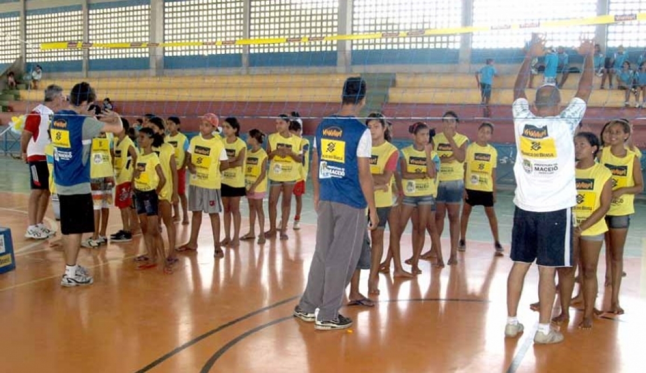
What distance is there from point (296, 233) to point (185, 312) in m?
3.53

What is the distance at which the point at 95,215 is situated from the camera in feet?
23.9

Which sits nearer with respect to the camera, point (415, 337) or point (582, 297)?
point (415, 337)

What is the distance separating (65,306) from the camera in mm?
4926

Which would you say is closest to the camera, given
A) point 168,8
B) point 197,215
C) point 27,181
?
point 197,215

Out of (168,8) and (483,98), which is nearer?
(483,98)

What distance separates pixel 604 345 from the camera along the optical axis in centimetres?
425

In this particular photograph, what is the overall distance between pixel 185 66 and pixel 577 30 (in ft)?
40.2

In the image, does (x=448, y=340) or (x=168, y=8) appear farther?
(x=168, y=8)

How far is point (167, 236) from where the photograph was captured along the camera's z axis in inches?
310

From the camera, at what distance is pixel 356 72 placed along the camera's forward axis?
59.6ft

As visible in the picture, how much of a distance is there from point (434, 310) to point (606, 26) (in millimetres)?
12857

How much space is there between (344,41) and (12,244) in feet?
44.4

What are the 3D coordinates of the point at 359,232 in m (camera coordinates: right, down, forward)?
(0.26, 0.33, 4.47)

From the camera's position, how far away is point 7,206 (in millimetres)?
10016

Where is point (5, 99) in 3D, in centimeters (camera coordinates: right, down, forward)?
(-1121, -305, 2183)

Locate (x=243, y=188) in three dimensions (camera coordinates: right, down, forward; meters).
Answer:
(-0.93, 0.02, 7.18)

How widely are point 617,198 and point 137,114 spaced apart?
49.0 ft

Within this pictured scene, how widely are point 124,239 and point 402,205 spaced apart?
11.5 ft

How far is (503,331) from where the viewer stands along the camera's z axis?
4492mm

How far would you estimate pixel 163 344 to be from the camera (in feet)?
13.5

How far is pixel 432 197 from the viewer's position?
627 cm

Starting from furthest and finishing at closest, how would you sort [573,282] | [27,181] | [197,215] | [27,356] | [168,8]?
[168,8] > [27,181] > [197,215] > [573,282] > [27,356]
